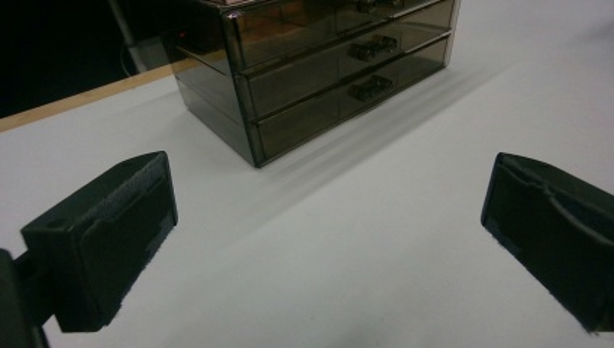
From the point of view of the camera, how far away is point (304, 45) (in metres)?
0.20

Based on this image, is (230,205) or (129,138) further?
(129,138)

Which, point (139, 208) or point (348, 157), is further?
point (348, 157)

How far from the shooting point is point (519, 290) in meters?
0.14

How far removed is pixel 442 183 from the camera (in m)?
0.20

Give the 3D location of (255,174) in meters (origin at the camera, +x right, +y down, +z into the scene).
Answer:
(-0.035, 0.001, 0.218)

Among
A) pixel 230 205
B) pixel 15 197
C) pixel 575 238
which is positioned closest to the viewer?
pixel 575 238

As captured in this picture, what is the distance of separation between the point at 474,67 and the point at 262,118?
0.819ft

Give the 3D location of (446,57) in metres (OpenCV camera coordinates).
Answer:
(0.142, -0.117, 0.313)

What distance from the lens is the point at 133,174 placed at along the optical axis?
0.07 meters

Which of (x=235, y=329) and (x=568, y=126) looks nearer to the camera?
(x=235, y=329)

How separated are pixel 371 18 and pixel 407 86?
0.292 feet

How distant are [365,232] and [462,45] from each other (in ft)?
1.06

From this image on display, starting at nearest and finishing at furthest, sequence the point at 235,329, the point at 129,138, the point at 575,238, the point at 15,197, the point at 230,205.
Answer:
the point at 575,238 → the point at 235,329 → the point at 230,205 → the point at 15,197 → the point at 129,138

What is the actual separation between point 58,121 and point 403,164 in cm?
33.9

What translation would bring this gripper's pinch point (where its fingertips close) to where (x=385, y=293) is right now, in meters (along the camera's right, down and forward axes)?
(0.026, 0.048, 0.030)

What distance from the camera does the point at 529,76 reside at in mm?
299

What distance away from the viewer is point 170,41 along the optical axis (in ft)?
0.82

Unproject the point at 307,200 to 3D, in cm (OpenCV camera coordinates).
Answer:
(0.1, 1.7, 19.4)

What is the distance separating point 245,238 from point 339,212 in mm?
56

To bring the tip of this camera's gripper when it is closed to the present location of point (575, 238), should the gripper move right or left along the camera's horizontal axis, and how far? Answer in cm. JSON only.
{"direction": "right", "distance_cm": 4.2}

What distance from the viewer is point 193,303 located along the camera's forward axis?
146mm

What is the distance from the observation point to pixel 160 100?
0.33 metres

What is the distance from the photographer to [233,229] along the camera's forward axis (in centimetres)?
18.0

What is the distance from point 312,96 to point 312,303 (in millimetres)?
140

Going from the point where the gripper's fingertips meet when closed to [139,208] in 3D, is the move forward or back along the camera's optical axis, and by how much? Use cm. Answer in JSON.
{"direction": "back", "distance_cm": 4.1}

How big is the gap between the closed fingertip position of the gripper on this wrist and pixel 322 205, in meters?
0.08
